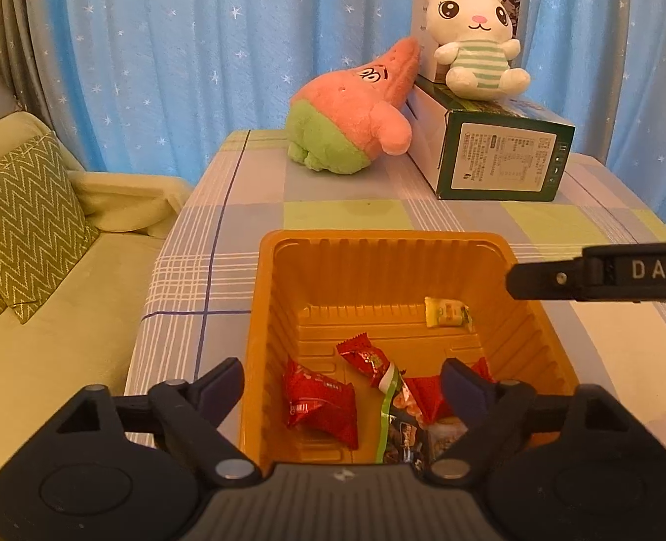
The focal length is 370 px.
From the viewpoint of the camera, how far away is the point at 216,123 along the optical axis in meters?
0.883

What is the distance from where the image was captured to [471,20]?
1.180ft

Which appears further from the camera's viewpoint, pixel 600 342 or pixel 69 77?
pixel 69 77

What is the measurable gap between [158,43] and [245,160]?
56.7 centimetres

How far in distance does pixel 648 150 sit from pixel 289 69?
91.4cm

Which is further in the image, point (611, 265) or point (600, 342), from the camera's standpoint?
point (600, 342)

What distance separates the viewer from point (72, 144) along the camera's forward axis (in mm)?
954

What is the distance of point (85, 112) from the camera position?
0.898 m

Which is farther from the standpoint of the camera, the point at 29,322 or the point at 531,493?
the point at 29,322

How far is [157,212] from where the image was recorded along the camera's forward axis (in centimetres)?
90.6

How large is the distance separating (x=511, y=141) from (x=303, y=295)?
336 mm

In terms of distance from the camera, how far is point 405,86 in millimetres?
490

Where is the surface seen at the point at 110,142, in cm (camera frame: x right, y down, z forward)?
(-71.9, -41.3, 97.7)

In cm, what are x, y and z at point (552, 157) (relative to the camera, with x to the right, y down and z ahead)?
(31.0, -16.1, 43.7)

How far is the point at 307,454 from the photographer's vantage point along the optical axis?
22.8 cm

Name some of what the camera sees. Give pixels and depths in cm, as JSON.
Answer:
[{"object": "orange tray", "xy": [540, 352], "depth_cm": 23.0}]

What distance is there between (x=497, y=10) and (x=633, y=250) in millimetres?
425

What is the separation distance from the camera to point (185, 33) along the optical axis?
71.9cm
